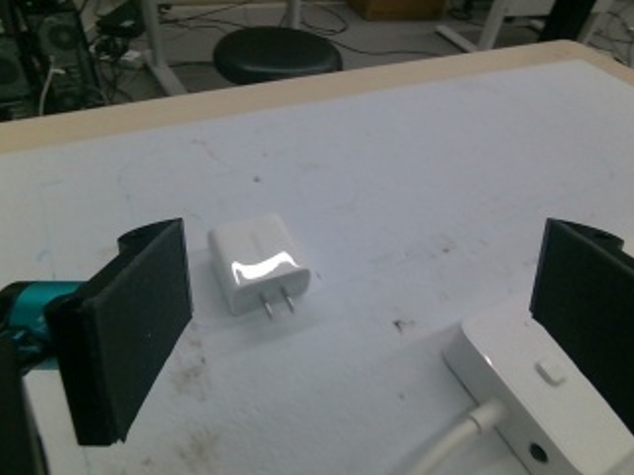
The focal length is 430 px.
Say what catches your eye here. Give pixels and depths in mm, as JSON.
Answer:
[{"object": "little white charger", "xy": [258, 264], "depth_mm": 240}]

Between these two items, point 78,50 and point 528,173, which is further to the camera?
point 78,50

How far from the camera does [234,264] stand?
0.785 feet

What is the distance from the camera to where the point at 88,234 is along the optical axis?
10.92 inches

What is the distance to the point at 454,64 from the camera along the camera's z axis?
0.538m

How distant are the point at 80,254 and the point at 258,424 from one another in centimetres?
15.3

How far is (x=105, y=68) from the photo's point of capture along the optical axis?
171.7 cm

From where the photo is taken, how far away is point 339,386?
22.3 cm

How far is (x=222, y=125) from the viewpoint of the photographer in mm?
379

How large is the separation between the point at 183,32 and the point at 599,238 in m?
2.308

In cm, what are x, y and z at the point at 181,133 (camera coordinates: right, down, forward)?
(-11.4, -8.8, 36.4)

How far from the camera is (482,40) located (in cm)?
211.0

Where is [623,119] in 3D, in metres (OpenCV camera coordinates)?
(0.342, -0.132, 0.471)

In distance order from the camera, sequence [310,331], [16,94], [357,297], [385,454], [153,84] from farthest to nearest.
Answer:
1. [153,84]
2. [16,94]
3. [357,297]
4. [310,331]
5. [385,454]

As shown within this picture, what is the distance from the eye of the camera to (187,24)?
213.3cm

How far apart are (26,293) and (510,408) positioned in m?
0.204

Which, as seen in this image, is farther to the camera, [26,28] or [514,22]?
[514,22]

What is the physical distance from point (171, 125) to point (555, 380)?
0.338 metres
